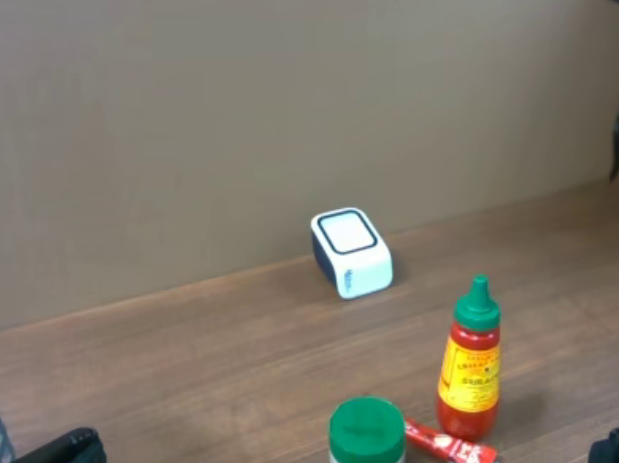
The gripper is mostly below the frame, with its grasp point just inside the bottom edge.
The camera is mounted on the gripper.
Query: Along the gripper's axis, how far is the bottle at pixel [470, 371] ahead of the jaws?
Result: 12 inches
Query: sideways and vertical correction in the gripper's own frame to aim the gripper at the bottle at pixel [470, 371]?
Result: right 4 inches and down 9 inches
